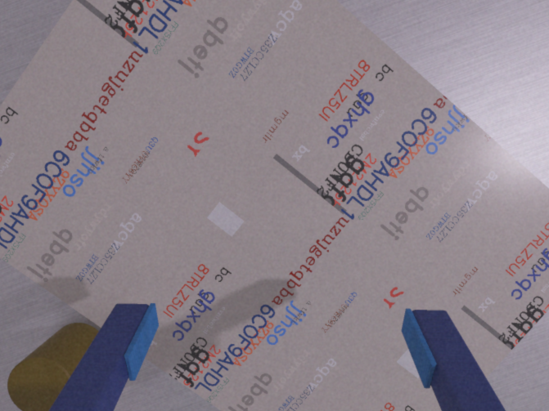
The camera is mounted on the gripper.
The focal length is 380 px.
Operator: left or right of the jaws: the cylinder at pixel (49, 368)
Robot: Left.
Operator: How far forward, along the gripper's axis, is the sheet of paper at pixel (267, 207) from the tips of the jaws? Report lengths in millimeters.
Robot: 66 mm.
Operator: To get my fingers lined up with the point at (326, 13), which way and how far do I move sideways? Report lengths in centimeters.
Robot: 2.1 cm right.
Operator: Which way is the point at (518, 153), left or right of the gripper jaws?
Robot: Right.
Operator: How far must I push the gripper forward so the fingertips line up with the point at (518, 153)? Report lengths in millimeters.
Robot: 82 mm.
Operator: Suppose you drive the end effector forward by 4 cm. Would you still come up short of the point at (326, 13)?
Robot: Yes.
